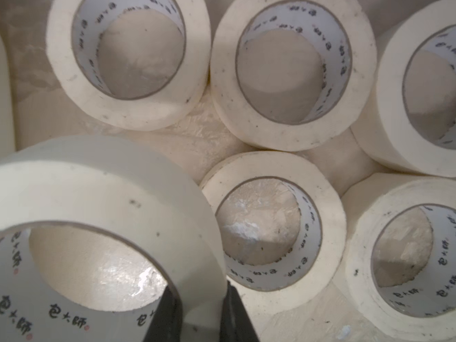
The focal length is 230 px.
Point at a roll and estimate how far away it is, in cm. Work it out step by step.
Location: (301, 2)
Endpoints: (212, 48), (374, 73)
Size in the image = sqrt((374 - 212)^2 + (73 - 48)^2) = 164 px
Physical size: about 11.5 cm
Distance = focal length * physical size / size in the image = 230 * 11.5 / 164 = 16.1 cm
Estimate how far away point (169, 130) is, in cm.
20.3
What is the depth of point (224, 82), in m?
0.164
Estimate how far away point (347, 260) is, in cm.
17.1
